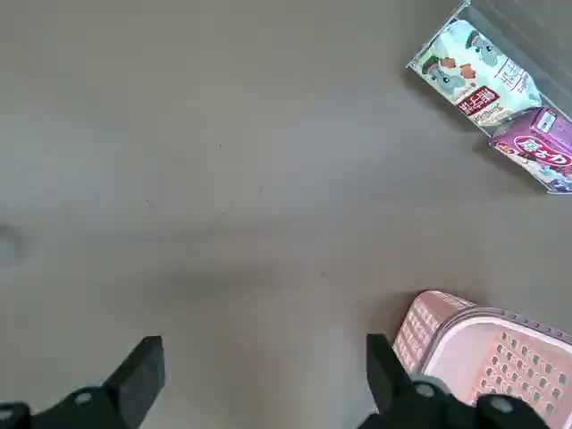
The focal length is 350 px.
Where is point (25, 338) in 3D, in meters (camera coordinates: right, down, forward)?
(-0.473, 0.221, 0.621)

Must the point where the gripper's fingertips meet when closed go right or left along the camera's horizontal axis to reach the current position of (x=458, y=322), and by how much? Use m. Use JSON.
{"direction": "right", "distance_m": 0.219}

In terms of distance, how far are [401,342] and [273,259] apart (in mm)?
250

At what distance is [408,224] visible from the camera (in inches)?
22.81

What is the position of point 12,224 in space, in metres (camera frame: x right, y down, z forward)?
(-0.481, 0.015, 0.600)

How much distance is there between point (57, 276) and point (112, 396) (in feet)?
2.029

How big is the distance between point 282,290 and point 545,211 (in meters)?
0.458

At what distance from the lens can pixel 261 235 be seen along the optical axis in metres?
0.589

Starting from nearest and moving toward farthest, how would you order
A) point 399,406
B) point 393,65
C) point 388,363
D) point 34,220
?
point 399,406 < point 388,363 < point 393,65 < point 34,220

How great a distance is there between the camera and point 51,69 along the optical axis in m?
0.573

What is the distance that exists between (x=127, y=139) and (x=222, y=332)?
0.370 m

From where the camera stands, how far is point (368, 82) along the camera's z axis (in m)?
0.559

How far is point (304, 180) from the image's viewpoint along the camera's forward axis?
578 millimetres

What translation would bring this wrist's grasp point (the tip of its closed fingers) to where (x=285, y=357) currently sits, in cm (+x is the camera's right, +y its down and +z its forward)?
(0.6, 19.6, 45.3)

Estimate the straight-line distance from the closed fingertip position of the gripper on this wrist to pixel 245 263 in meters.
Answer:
0.445

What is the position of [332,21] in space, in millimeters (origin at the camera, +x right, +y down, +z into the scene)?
(73, -314, 552)

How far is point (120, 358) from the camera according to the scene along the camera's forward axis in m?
0.620

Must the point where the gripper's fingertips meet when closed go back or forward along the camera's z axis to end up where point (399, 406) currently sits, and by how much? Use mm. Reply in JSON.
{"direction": "back", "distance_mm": 65}

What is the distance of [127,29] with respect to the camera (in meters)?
0.563

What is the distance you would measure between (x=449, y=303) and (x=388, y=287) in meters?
0.119

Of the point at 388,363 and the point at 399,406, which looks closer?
the point at 399,406

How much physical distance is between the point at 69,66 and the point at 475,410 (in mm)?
702

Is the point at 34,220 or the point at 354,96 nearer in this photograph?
the point at 354,96

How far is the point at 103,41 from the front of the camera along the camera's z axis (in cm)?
56.6

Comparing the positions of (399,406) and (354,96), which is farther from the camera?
(354,96)

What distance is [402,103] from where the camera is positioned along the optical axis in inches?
22.07

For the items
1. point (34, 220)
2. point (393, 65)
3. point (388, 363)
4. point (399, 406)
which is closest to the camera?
point (399, 406)
